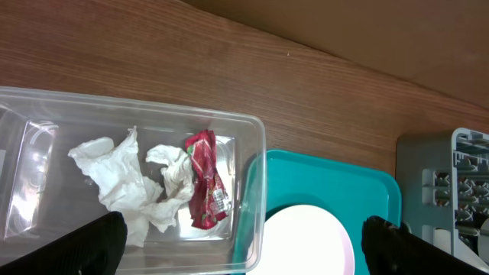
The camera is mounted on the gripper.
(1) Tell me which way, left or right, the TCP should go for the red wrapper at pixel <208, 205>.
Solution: left
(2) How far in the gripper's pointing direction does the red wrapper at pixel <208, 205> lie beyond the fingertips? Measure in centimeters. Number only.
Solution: 19.6
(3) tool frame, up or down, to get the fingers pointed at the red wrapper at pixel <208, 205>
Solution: down
